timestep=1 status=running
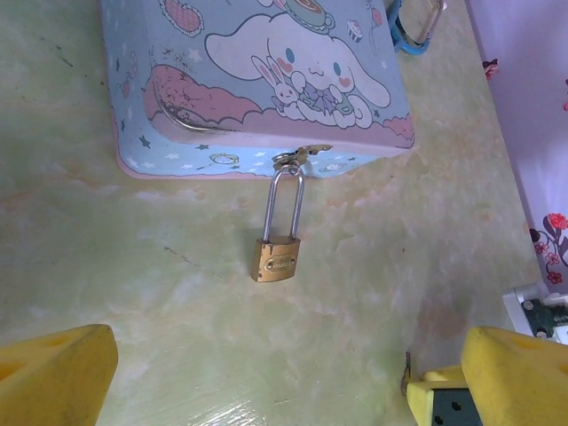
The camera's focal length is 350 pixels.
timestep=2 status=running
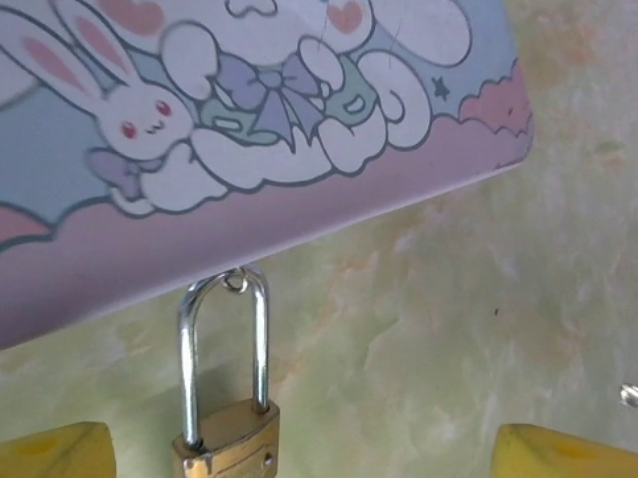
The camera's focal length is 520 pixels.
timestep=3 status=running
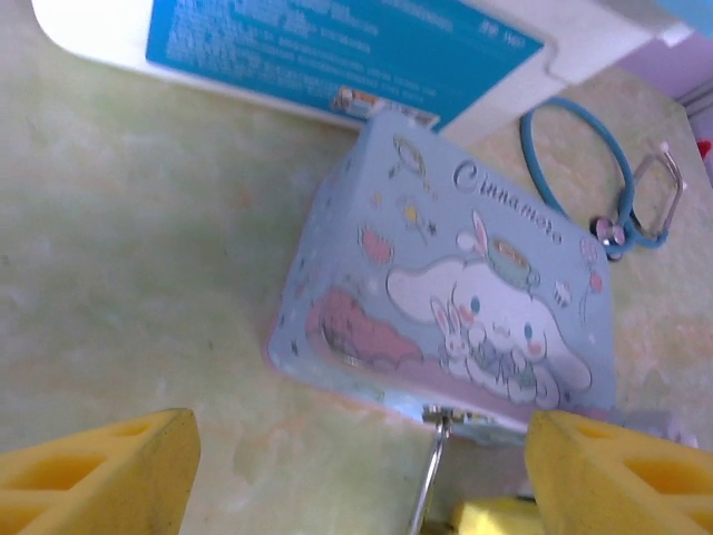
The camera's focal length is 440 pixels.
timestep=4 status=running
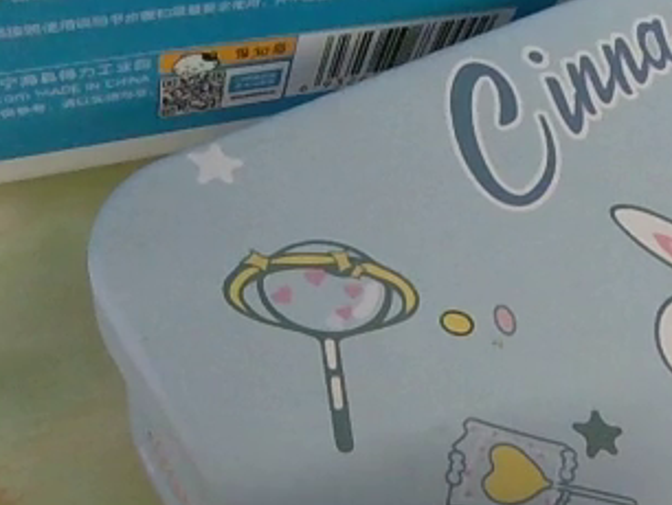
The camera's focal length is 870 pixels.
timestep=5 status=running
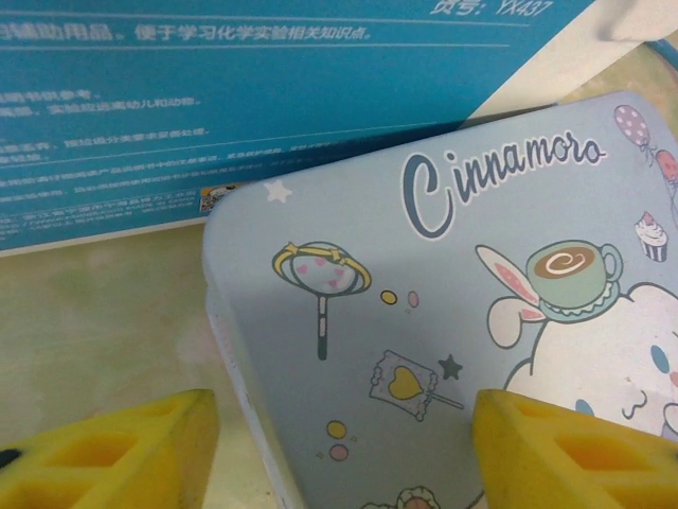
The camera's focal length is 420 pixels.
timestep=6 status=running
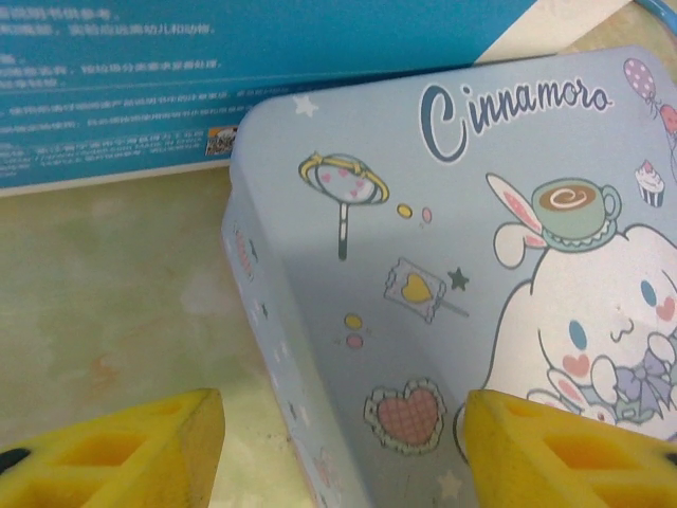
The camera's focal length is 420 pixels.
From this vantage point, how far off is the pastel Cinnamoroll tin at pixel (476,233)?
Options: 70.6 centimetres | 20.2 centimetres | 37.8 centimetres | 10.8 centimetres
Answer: 10.8 centimetres
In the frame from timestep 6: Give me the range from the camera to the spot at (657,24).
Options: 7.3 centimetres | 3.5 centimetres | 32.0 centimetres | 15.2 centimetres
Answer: 32.0 centimetres
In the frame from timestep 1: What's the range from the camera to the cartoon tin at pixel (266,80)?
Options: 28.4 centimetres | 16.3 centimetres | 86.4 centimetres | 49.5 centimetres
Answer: 16.3 centimetres
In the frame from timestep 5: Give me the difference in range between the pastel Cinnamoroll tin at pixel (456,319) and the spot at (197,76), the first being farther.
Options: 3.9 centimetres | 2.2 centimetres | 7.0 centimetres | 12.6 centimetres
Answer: 2.2 centimetres
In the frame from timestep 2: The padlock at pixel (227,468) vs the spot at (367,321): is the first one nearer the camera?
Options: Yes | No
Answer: Yes
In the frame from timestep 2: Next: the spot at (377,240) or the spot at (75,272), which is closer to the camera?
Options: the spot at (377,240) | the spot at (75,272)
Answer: the spot at (75,272)
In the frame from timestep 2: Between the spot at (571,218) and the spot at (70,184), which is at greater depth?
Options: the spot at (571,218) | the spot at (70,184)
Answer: the spot at (571,218)
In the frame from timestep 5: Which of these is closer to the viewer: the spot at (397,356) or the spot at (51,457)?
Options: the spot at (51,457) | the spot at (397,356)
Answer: the spot at (51,457)
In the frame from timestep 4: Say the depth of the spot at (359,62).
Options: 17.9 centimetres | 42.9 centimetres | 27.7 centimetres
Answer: 17.9 centimetres
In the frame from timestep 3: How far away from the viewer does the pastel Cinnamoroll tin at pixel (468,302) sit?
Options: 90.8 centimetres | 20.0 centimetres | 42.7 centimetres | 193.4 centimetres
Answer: 20.0 centimetres
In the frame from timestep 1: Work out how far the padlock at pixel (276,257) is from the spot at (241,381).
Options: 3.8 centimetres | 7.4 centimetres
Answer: 7.4 centimetres
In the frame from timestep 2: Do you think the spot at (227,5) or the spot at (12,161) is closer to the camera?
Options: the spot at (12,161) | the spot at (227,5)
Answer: the spot at (12,161)
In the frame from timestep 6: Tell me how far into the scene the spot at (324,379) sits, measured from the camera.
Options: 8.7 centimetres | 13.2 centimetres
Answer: 8.7 centimetres
